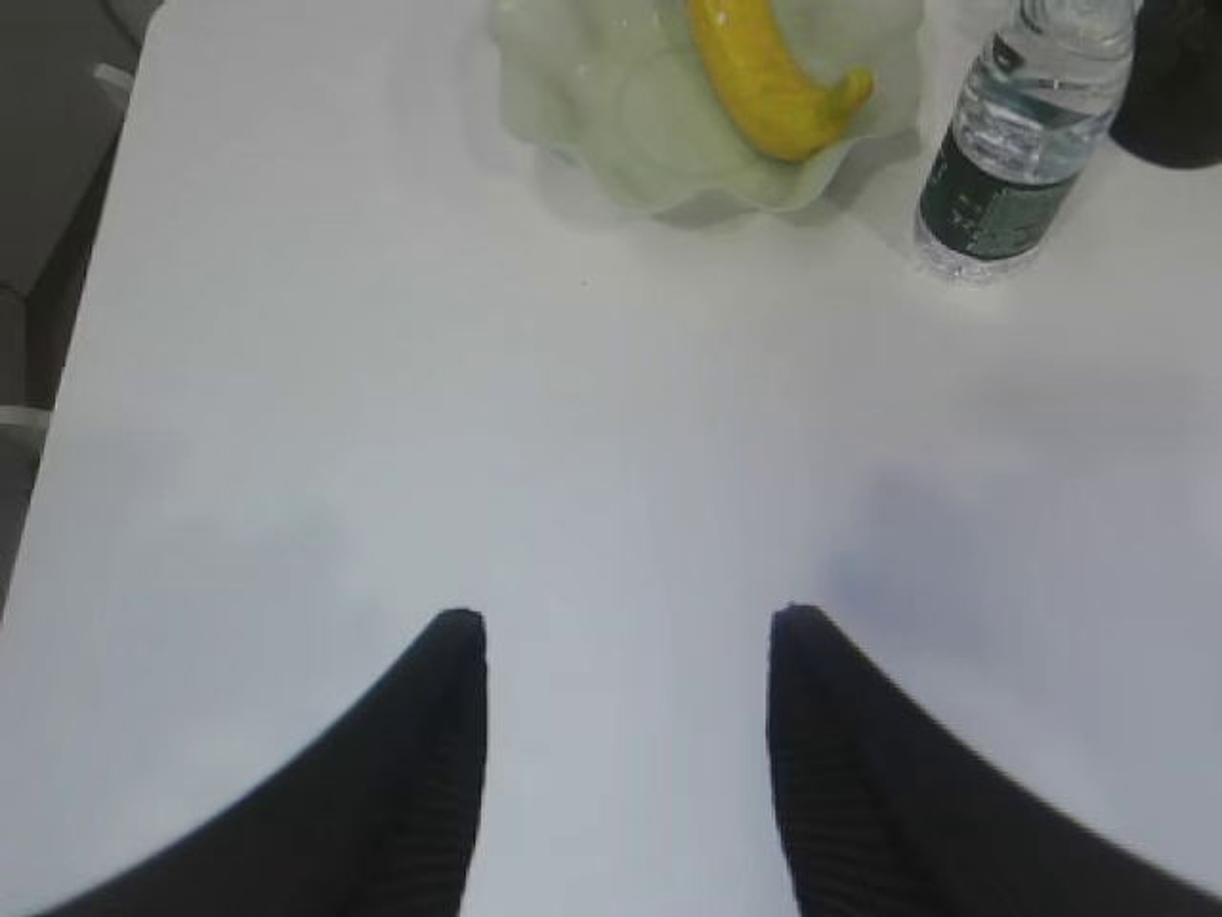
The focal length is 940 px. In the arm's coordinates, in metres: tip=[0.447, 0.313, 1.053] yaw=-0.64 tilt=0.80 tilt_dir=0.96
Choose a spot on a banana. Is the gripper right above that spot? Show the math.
Banana: pixel (787, 113)
Going straight down, the gripper lands at: (635, 799)
Error right in the picture ≈ 0.074 m
Error up in the picture ≈ 0.307 m
Picture right, in the arm's axes = (cos(yaw), sin(yaw)) = (cos(-0.64), sin(-0.64)) = (0.802, -0.597)
Picture up, in the arm's axes = (-sin(yaw), cos(yaw)) = (0.597, 0.802)
Move = error right × picture right + error up × picture up = 0.074 × (0.802, -0.597) + 0.307 × (0.597, 0.802) = (0.243, 0.202) m
Goal = tip + move = (0.447, 0.313) + (0.243, 0.202) = (0.690, 0.515) m
Length of the move = √(0.243² + 0.202²) = 0.316 m
Lined up (within 0.02 m)? 0.316 ≥ 0.02, so no
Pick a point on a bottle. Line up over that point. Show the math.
Bottle: pixel (1041, 94)
Going straight down, the gripper lands at: (635, 799)
Error right in the picture ≈ 0.155 m
Error up in the picture ≈ 0.245 m
Picture right, in the arm's axes = (cos(yaw), sin(yaw)) = (cos(-0.64), sin(-0.64)) = (0.802, -0.597)
Picture up, in the arm's axes = (-sin(yaw), cos(yaw)) = (0.597, 0.802)
Move = error right × picture right + error up × picture up = 0.155 × (0.802, -0.597) + 0.245 × (0.597, 0.802) = (0.271, 0.104) m
Goal = tip + move = (0.447, 0.313) + (0.271, 0.104) = (0.718, 0.417) m
Length of the move = √(0.271² + 0.104²) = 0.290 m
Lined up to begin with (within 0.02 m)? 0.290 ≥ 0.02, so no
